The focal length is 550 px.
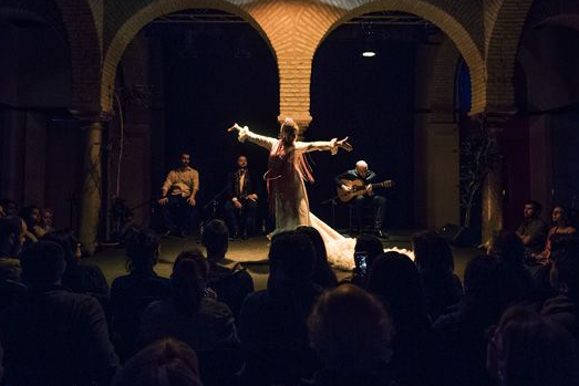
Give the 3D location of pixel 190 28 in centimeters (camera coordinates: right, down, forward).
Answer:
(-201, -336, 1114)

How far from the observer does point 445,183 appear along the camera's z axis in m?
12.2

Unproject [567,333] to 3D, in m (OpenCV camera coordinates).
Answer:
(0.72, 0.36, 1.46)

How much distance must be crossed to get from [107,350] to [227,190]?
8940mm

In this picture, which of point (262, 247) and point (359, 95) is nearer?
point (262, 247)

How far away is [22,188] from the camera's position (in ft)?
38.3

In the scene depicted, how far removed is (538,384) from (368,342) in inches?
16.7

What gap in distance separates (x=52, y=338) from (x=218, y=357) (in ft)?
2.17

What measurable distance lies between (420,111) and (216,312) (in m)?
10.9

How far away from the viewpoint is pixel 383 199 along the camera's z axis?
10.7 meters

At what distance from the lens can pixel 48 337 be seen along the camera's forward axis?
225 cm

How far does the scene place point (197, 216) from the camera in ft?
40.3

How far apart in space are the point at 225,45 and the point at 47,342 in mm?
10921

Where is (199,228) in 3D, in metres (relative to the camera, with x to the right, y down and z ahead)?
(-1.82, 0.71, 11.35)

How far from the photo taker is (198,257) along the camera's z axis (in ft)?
9.17

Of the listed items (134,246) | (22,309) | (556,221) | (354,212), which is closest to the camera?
(22,309)

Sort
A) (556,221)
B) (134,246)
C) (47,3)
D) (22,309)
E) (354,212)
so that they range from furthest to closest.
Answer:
1. (354,212)
2. (47,3)
3. (556,221)
4. (134,246)
5. (22,309)

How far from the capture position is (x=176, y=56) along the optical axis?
40.8 ft

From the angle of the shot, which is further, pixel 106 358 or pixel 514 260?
pixel 514 260

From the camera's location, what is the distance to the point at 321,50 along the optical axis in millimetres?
12539

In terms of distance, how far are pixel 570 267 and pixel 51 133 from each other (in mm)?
11962

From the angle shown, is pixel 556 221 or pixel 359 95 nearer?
pixel 556 221

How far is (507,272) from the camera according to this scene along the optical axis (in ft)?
8.83
